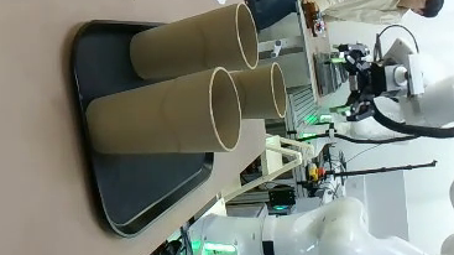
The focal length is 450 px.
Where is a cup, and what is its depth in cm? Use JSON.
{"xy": [215, 38], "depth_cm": 51.7}
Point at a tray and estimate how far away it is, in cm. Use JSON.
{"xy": [136, 187], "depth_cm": 57.1}
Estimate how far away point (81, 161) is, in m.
0.464
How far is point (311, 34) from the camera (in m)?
2.008
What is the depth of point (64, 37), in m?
0.454
